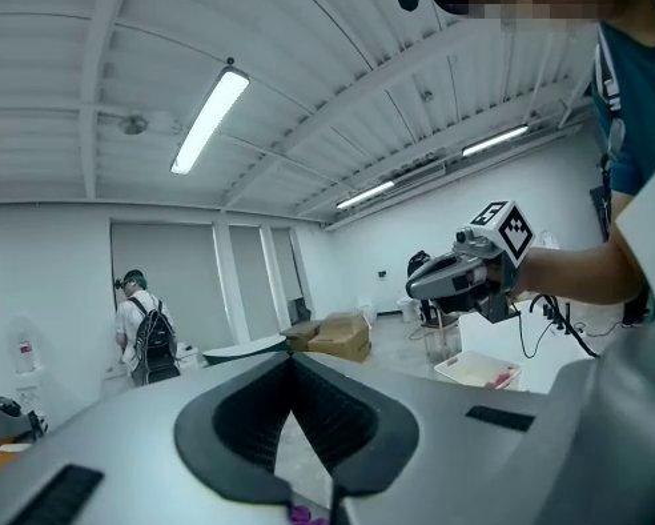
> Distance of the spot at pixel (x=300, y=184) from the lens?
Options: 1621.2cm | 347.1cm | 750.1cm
347.1cm
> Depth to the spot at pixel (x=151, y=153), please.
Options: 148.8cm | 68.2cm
148.8cm
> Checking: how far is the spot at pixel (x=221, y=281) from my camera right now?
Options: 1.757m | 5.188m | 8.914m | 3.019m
3.019m
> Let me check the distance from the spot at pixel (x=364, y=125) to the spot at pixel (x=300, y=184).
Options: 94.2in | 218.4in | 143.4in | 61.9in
61.9in
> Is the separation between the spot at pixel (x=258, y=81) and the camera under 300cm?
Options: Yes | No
Yes
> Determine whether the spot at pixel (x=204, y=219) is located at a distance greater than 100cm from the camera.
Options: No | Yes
Yes
